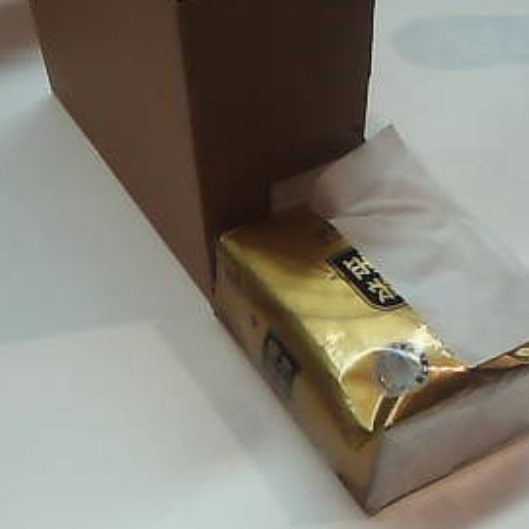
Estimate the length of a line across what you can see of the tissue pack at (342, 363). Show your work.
True span ≈ 15.0 cm
Endpoints: (215, 303), (505, 440)
Apparent span = √((505 − 215)² + (440 − 303)²) = 321 px
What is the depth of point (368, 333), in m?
0.358
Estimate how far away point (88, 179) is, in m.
0.539
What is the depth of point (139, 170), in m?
0.479
